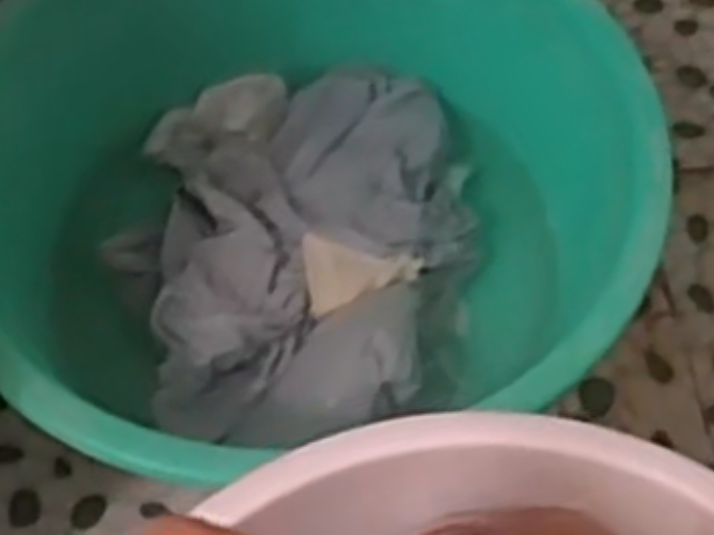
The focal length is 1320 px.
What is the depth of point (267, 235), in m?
0.933
